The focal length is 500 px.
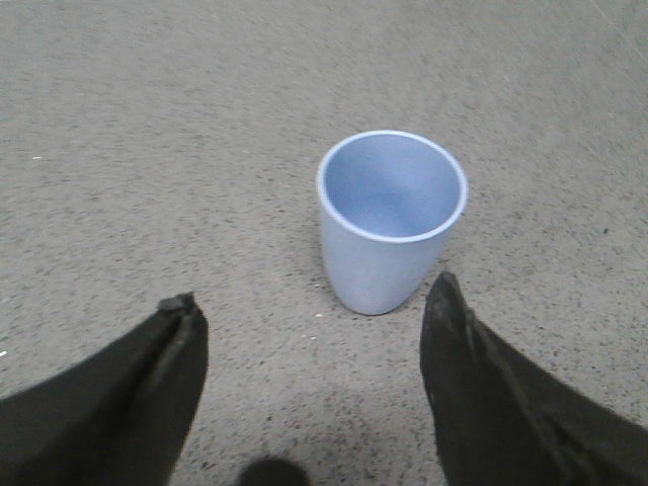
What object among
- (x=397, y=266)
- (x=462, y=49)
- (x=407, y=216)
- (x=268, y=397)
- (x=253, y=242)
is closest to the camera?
(x=397, y=266)

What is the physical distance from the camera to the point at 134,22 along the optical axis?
53.9cm

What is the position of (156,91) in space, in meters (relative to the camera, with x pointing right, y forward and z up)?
(-0.158, 0.469, 0.121)

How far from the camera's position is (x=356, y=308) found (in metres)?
0.322

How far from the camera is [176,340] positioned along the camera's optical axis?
0.093 metres

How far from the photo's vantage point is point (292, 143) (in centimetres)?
43.1

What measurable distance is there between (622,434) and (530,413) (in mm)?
12

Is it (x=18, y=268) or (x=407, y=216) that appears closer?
(x=407, y=216)

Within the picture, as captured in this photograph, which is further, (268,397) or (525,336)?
(525,336)

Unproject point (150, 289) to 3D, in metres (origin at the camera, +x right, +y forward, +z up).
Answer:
(-0.119, 0.339, -0.047)

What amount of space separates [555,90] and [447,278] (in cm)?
44.5

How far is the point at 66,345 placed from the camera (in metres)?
0.313

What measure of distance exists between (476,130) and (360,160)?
197 millimetres

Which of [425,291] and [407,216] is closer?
[407,216]

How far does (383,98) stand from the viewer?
47.0 centimetres

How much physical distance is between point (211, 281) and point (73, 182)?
0.493 ft

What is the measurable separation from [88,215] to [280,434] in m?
0.219

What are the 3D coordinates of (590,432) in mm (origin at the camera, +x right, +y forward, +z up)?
(36, 68, -29)

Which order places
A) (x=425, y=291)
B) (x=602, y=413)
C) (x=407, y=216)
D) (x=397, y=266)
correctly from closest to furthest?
(x=602, y=413), (x=397, y=266), (x=407, y=216), (x=425, y=291)

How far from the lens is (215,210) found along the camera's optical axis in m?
0.383

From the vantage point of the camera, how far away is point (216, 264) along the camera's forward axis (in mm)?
353

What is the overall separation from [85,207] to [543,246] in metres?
0.345

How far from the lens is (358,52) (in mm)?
516
